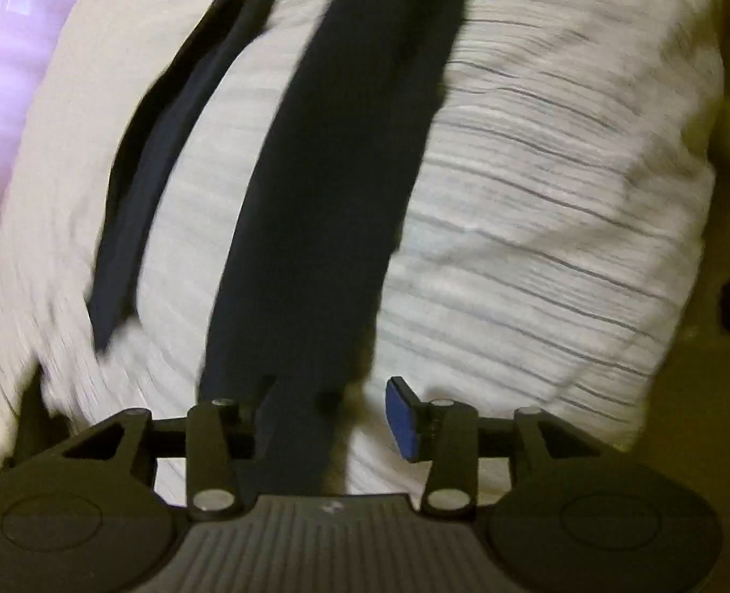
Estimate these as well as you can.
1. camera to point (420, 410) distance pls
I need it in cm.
10.7
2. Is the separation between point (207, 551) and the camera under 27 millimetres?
nope
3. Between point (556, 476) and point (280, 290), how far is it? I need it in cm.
13.9
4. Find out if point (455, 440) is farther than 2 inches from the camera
yep
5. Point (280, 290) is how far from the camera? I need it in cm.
17.6
